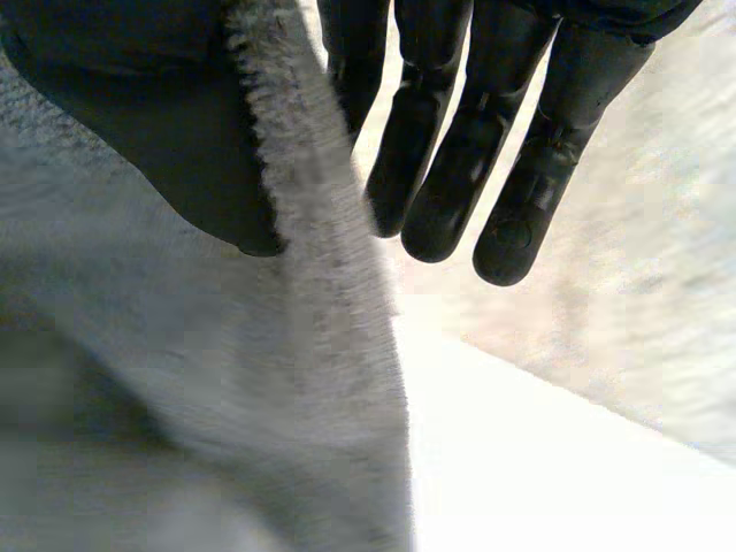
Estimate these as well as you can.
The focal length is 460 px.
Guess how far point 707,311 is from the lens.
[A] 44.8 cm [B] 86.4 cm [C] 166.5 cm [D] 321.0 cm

[A]

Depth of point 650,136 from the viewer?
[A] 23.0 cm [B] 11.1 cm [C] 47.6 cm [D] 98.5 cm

[C]

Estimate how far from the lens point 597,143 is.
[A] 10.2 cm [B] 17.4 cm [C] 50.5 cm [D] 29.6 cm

[C]

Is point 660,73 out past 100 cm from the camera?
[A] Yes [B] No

[B]

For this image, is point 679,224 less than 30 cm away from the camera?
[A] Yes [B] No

[B]

